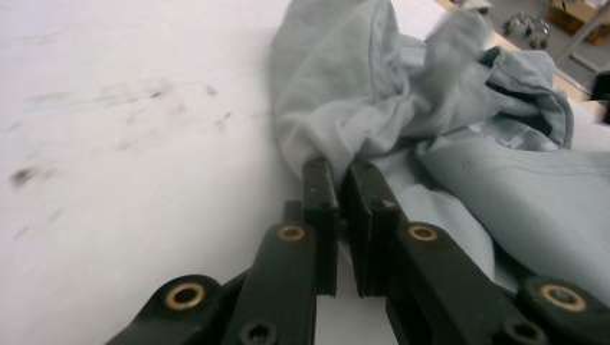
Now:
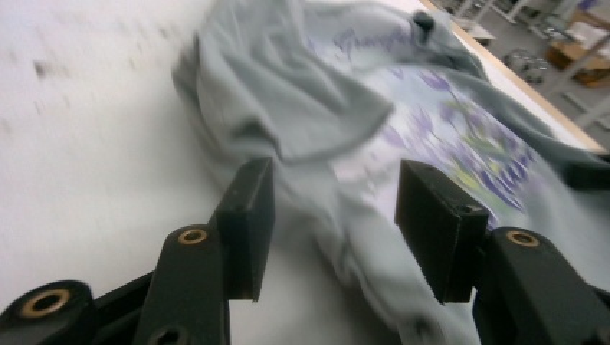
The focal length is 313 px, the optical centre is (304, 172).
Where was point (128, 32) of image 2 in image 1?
[118, 101]
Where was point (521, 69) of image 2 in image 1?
[523, 35]
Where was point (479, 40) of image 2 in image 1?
[477, 11]
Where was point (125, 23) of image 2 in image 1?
[114, 90]
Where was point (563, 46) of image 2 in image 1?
[564, 5]
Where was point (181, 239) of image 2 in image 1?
on the gripper
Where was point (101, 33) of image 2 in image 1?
[88, 110]
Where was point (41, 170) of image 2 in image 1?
[36, 321]
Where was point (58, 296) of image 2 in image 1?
on the gripper
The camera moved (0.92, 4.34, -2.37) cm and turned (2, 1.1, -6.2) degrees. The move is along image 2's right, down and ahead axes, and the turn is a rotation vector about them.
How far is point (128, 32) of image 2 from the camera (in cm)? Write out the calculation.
In image 1: (118, 101)
Lens distortion: small
With the camera's turn undone = (118, 101) rotated by (-2, -1.1, 6.2) degrees = (120, 92)
Shift in y = 92 - 32 = 60 px
Pixels from centre = 92 - 172 = -80 px
Depth = (focal length * move down - pixels from centre * move ahead) / shift = (313 * 4.34 - (-80) * (-2.37)) / 60 = (1358.42 - 189.6) / 60 = 1168.82 / 60 = 19.5 cm
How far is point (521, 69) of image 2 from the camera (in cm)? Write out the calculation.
In image 1: (523, 35)
Lens distortion: small
With the camera's turn undone = (523, 35) rotated by (-2, -1.1, 6.2) degrees = (524, 73)
Shift in y = 73 - 69 = 4 px, too small to triangulate
Depth by eye ~ 287.6 cm
